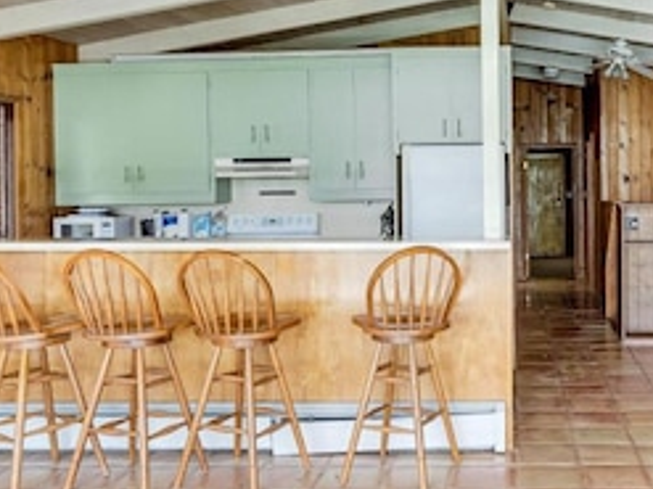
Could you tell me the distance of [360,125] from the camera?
6404mm

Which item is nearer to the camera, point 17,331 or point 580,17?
point 17,331

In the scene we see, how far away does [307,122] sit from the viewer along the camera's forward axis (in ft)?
21.3

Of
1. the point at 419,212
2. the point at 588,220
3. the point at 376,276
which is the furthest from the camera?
the point at 588,220

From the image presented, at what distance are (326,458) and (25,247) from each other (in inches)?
67.2

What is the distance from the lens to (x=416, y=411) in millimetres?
3316

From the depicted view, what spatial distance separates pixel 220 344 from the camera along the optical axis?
11.1ft

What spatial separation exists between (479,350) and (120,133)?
12.7 feet

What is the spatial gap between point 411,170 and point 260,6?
5.58 feet

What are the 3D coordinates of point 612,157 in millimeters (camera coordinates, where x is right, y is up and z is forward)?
(3049, 933, 8154)

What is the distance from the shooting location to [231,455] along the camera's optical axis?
396cm

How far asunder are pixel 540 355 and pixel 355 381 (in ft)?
7.67

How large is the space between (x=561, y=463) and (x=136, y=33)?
15.9ft

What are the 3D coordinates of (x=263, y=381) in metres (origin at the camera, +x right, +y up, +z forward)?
(-0.24, -0.58, 3.58)

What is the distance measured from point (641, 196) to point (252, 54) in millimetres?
4247

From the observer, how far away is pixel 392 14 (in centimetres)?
713

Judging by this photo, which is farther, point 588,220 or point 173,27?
point 588,220

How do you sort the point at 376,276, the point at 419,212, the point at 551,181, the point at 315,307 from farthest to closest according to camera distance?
1. the point at 551,181
2. the point at 419,212
3. the point at 315,307
4. the point at 376,276

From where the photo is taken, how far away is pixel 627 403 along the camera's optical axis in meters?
4.31

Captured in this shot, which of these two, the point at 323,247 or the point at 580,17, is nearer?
the point at 323,247

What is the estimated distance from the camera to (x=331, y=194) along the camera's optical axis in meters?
6.52

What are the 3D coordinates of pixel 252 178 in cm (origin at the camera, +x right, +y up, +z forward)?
(-53, 53, 665)

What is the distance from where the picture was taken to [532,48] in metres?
8.08
